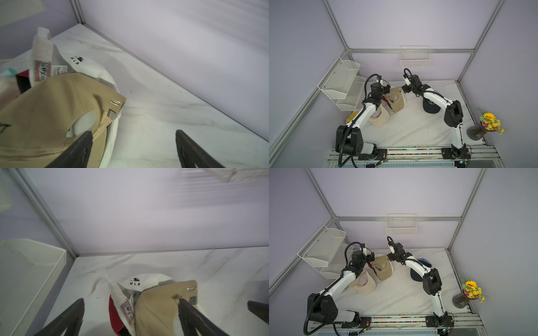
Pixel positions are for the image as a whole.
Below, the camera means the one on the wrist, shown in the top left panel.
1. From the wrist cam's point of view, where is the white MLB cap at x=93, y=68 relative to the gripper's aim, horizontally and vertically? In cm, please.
Left: 10.0 cm, up: 1.1 cm.
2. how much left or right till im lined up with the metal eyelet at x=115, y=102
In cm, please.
Left: 3.8 cm.
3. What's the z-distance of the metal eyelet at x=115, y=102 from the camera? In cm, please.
20.2 cm.
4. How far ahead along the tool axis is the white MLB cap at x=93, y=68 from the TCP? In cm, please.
16.0 cm.
